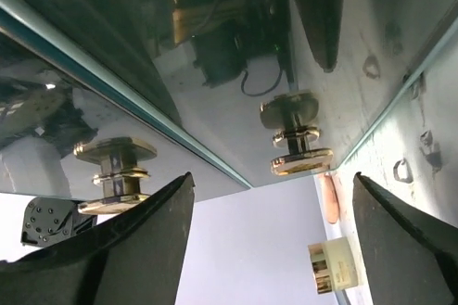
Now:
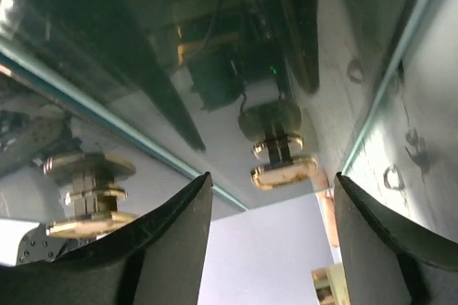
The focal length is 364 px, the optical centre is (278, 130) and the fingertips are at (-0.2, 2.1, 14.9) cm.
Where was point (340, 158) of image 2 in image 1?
[346, 144]
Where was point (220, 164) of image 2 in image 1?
[235, 149]
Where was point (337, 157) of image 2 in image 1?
[341, 141]
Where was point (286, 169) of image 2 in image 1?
[304, 160]
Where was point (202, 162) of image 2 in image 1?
[217, 144]
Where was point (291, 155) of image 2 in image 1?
[309, 147]
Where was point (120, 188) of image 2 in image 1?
[143, 170]
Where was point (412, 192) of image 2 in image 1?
[420, 186]
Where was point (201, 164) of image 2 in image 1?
[216, 147]
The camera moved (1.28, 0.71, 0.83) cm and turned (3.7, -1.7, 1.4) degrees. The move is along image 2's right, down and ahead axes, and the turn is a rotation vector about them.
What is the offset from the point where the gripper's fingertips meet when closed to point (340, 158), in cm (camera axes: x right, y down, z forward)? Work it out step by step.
In image 1: (346, 144)
Lens distortion: small
Corrected for the turn = (346, 144) rotated by (-3.7, 1.7, -1.4) degrees = (358, 166)
Parallax in x = 358 - 340 = 18 px
Pixels from centre = 358 - 278 = 80 px
Depth = (focal length * move right - pixels from centre * move ahead) / parallax = (364 * 1.28 - 80 * 0.83) / 18 = (465.92 - 66.4) / 18 = 399.52 / 18 = 22.2 cm
Right of the camera = (x - centre x) * depth / focal length = (340 - 278) * 22.2 / 364 = 3.8 cm
Down from the camera = (y - centre y) * depth / focal length = (158 - 130) * 22.2 / 364 = 1.7 cm
Offset = (right, down, depth) - fingertips = (3.8, 1.7, 22.2) - (-0.2, 2.1, 14.9) = (4.0, -0.4, 7.3) cm
Is that point where the fingertips would close? no
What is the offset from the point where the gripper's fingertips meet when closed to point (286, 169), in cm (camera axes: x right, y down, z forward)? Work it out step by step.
In image 1: (304, 160)
Lens distortion: small
Corrected for the turn = (304, 160) rotated by (-3.7, 1.7, -1.4) degrees = (316, 183)
Parallax in x = 316 - 286 = 30 px
Pixels from centre = 316 - 278 = 38 px
Depth = (focal length * move right - pixels from centre * move ahead) / parallax = (364 * 1.28 - 38 * 0.83) / 30 = (465.92 - 31.54) / 30 = 434.38 / 30 = 14.5 cm
Right of the camera = (x - centre x) * depth / focal length = (286 - 278) * 14.5 / 364 = 0.3 cm
Down from the camera = (y - centre y) * depth / focal length = (169 - 130) * 14.5 / 364 = 1.6 cm
Offset = (right, down, depth) - fingertips = (0.3, 1.6, 14.5) - (-0.2, 2.1, 14.9) = (0.5, -0.5, -0.4) cm
Is that point where the fingertips would close? yes
